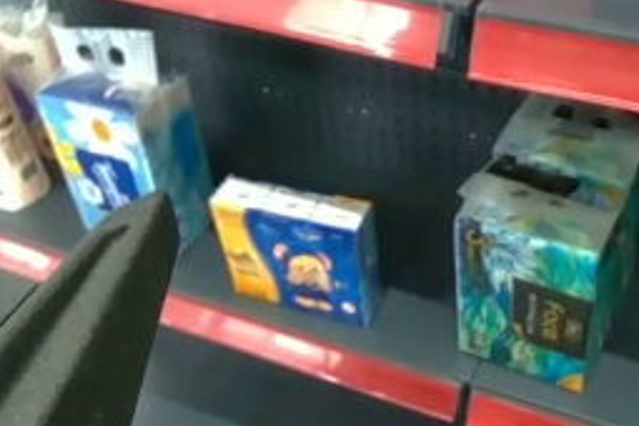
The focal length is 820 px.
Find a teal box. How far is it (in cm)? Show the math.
Pixel: (121, 126)
Edges: (65, 178), (201, 142)
Apparent span = sqrt((201 - 65)^2 + (178 - 142)^2) = 141 px
Real span ≈ 15.0 cm
Depth = focal length * real span / apparent span = 820 * 15.0 / 141 = 87.2 cm
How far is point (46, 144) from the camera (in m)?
0.974
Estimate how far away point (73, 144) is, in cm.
84.9
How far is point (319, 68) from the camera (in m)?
0.963
